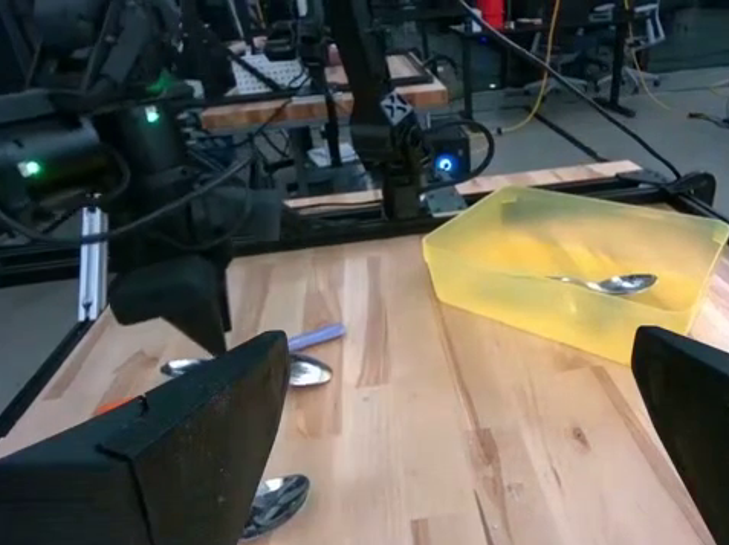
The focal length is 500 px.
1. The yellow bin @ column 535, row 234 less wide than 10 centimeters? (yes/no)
no
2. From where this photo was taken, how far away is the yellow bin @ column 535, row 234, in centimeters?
62 centimeters, roughly.
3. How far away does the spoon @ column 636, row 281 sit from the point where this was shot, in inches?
The depth is 19 inches.
